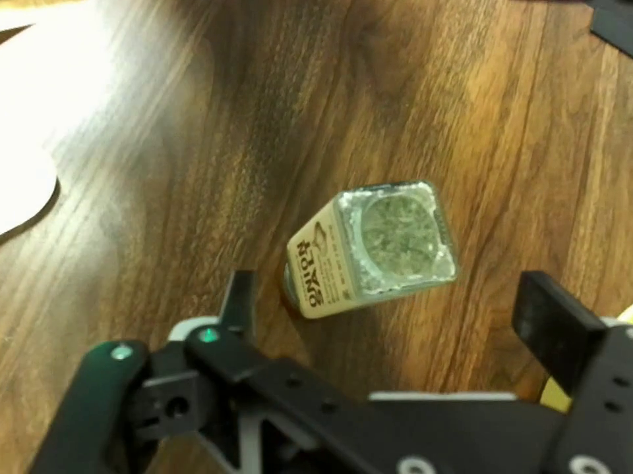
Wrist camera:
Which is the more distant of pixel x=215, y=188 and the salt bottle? pixel x=215, y=188
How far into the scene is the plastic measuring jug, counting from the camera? not visible
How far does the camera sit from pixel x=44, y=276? about 23.1 cm
